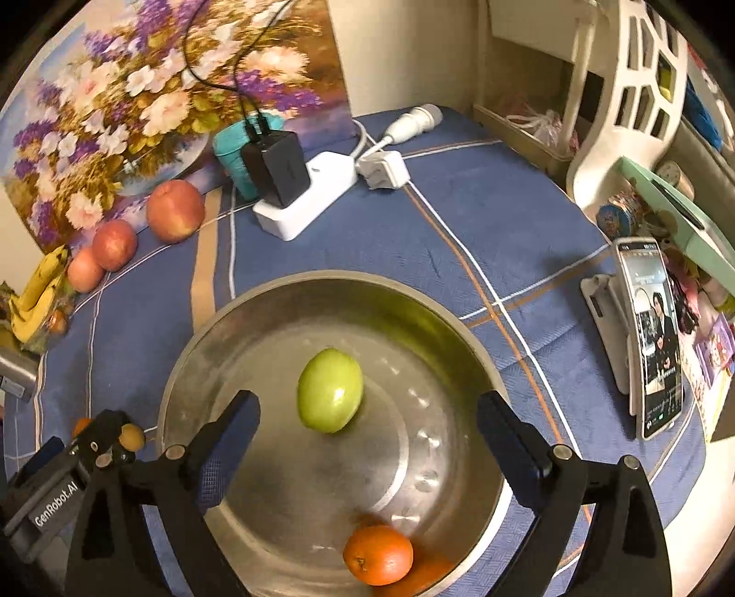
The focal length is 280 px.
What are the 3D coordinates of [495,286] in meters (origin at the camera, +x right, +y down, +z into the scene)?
(0.105, -0.024, 0.213)

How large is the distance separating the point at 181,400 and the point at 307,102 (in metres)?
0.373

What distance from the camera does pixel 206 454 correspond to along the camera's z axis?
0.066 meters

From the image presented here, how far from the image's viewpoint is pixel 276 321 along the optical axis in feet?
0.672

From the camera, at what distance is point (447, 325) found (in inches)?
6.67

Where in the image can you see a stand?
(609,330)

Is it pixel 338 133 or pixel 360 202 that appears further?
pixel 338 133

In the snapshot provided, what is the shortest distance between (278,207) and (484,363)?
0.220m

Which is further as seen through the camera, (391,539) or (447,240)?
(447,240)

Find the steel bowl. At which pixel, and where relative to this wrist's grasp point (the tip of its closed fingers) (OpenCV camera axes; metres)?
[321,278], offset (-0.032, -0.063, 0.065)

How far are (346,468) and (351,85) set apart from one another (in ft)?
1.652

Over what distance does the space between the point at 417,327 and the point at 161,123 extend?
402mm

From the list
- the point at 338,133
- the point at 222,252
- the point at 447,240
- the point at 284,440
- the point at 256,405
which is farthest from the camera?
the point at 338,133

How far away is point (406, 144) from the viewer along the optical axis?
329 millimetres

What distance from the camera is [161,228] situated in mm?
253

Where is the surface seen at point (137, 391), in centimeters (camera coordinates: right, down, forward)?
(-22.1, 7.3, 19.8)

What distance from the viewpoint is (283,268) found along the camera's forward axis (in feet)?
0.797

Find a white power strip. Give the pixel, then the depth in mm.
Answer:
[329,177], 263 mm

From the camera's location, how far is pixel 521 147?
345 millimetres

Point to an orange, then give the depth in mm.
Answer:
(377,554), 108 mm

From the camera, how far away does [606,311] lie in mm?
185
